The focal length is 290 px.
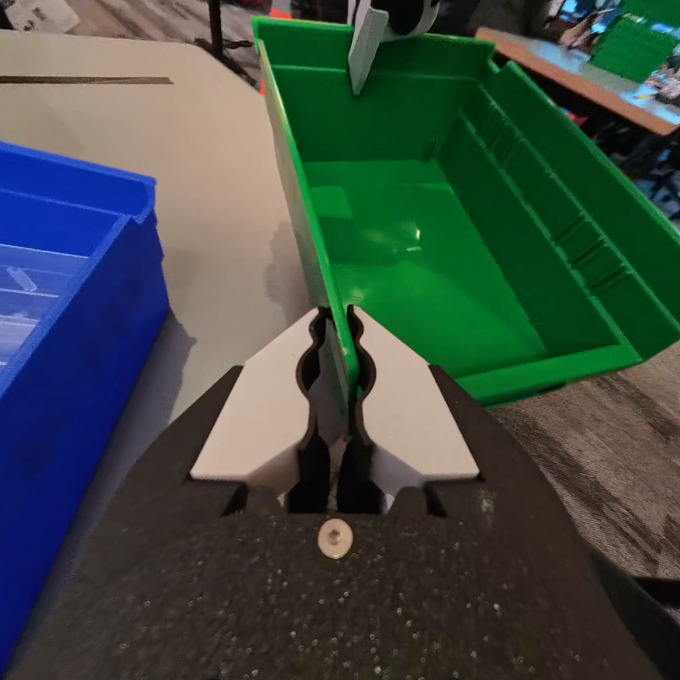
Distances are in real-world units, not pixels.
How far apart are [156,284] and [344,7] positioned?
2.861 m

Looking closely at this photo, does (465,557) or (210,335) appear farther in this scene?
(210,335)

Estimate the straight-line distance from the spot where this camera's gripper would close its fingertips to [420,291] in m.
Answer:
0.121

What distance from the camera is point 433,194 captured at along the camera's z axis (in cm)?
30.2

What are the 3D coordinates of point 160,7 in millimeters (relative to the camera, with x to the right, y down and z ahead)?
(-1631, -3031, 2599)

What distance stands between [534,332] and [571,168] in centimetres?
12.3

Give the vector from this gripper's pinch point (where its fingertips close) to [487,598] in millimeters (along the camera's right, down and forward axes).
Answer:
(22, 53, -109)

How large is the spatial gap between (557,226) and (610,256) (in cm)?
4.4

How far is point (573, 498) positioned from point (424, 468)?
122.3cm

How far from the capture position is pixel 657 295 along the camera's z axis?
0.172 meters

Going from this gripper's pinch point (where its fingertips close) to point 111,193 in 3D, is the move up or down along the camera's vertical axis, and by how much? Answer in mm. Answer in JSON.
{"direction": "up", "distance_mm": 69}

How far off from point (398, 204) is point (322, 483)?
0.866 feet

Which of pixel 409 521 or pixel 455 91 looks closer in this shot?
pixel 409 521

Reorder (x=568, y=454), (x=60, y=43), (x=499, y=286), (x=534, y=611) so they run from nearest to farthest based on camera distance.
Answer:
(x=534, y=611) → (x=499, y=286) → (x=60, y=43) → (x=568, y=454)

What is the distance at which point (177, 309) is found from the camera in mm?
235

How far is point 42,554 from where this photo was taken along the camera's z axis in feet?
0.417

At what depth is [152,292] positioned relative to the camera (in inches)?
7.41

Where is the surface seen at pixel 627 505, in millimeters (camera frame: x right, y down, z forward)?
(955, 552, 949)

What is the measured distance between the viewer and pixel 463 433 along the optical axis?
7.3 centimetres

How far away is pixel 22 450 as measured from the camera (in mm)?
102

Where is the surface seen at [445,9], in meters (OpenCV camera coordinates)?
(0.482, -1.519, 1.311)

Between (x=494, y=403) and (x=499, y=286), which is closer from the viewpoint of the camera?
(x=494, y=403)

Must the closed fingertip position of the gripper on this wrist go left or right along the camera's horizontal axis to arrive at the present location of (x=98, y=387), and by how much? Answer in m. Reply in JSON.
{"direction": "left", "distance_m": 0.124}

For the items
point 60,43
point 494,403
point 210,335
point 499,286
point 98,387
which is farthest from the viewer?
point 60,43

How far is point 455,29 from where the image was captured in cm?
131.4

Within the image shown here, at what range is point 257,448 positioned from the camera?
6.9 cm

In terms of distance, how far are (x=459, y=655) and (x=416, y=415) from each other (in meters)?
0.046
